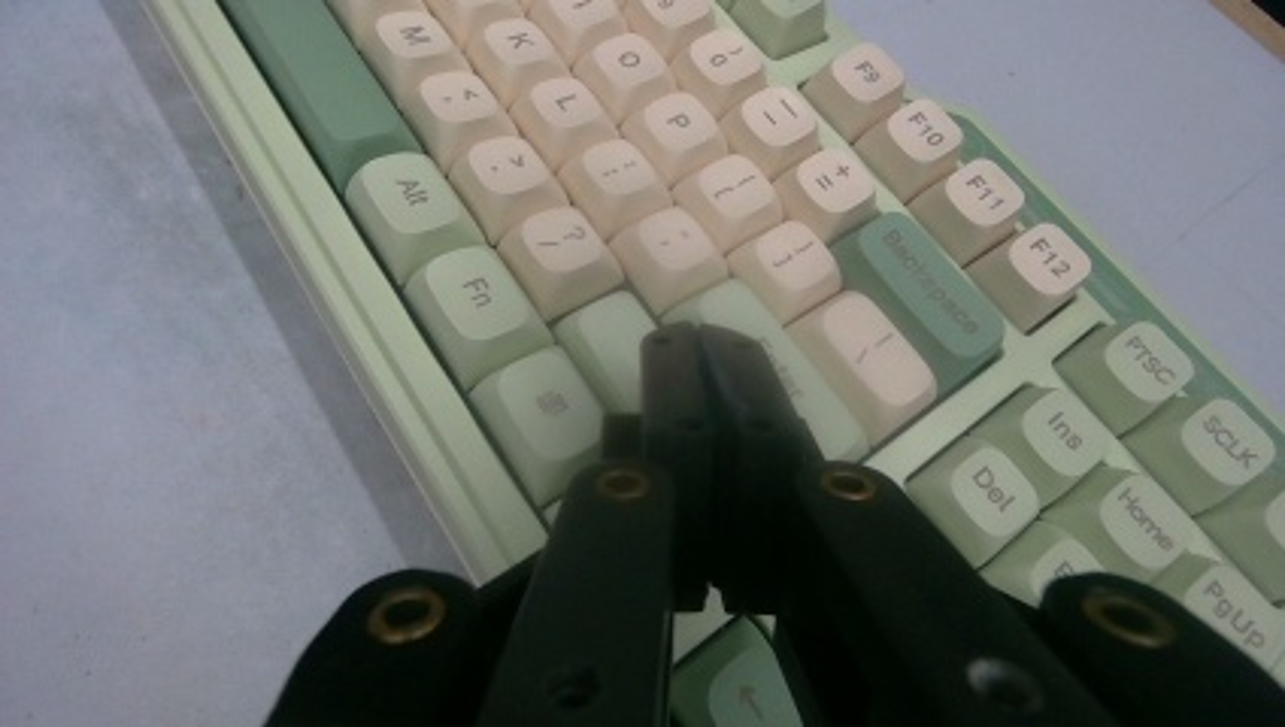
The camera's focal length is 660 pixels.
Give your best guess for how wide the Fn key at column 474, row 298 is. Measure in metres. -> 0.017
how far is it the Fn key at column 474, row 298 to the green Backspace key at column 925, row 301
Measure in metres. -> 0.084
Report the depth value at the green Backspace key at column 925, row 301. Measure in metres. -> 0.126
